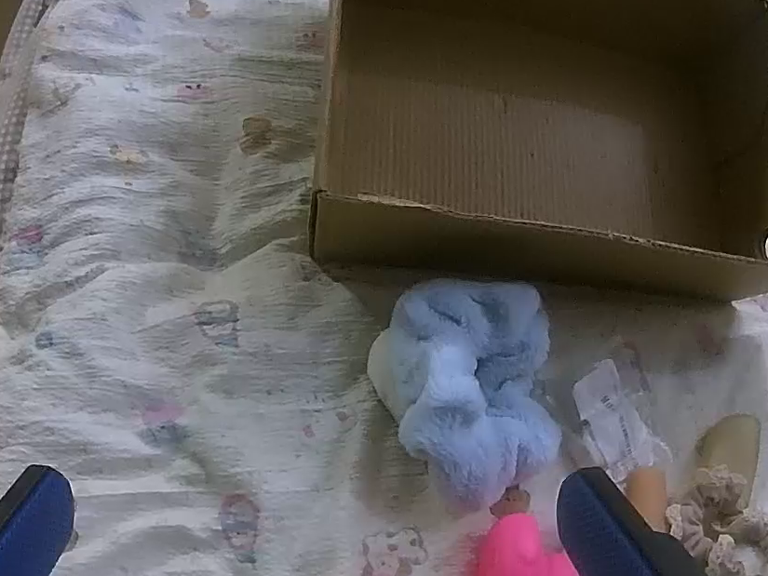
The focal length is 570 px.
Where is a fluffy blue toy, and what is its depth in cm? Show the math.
Position in the image: (455, 363)
Edges: (450, 280), (475, 507)
Size in the image = √((475 - 450)² + (507 - 280)²) = 228 px
Actual size ≈ 9.3 cm
Distance = focal length × actual size / size in the image = 570 × 9.3 / 228 = 23.2 cm
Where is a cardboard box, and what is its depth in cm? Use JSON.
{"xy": [548, 98], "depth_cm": 33.2}
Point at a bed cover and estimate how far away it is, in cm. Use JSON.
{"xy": [171, 354], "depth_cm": 25.9}
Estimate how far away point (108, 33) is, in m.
0.36
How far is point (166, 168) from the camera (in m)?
0.32
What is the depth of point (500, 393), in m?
0.23
